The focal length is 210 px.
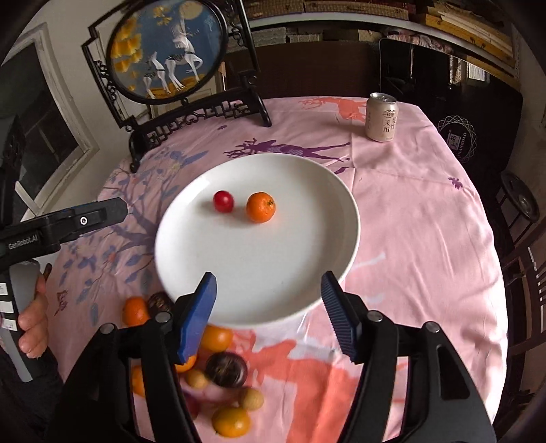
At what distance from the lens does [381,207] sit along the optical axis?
0.26 m

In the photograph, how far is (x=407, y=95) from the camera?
765 millimetres

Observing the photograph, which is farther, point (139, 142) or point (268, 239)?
point (139, 142)

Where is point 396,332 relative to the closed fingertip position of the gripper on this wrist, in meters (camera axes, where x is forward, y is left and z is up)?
(-0.069, -0.047, -0.005)

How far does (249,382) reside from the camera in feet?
0.53

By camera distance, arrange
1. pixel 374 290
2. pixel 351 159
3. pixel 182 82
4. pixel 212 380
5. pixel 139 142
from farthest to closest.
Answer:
1. pixel 139 142
2. pixel 182 82
3. pixel 351 159
4. pixel 374 290
5. pixel 212 380

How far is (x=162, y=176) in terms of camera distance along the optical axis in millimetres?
408

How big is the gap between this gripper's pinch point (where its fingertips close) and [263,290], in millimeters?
96

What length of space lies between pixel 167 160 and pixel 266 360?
0.46 metres

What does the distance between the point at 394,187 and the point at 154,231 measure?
0.38 metres

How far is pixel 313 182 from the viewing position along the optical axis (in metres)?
0.28

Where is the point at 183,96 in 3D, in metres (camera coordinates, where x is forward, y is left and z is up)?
(0.418, 0.214, 0.309)

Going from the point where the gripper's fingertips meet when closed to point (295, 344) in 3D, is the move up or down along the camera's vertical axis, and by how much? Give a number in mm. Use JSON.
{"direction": "down", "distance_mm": 83}

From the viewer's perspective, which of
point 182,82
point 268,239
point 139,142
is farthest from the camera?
point 139,142

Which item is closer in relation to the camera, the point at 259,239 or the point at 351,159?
the point at 259,239

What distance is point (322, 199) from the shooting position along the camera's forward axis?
26.9 centimetres

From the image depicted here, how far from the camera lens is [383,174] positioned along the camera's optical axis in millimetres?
284

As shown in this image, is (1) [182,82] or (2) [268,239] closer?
(2) [268,239]

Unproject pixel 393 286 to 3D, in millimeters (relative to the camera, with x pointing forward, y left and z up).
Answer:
(191, -134, -69)

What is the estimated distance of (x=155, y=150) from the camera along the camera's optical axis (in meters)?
0.50

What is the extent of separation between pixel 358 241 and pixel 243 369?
17.0 centimetres

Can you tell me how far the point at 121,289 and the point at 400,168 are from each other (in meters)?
0.48

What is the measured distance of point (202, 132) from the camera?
1.649ft

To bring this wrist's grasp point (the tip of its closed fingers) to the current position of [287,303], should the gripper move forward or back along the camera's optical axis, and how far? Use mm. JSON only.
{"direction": "forward", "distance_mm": 64}

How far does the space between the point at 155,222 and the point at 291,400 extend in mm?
327

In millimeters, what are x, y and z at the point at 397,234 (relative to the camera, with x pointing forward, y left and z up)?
(227, -158, -15)

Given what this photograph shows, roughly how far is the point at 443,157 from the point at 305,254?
33.6cm
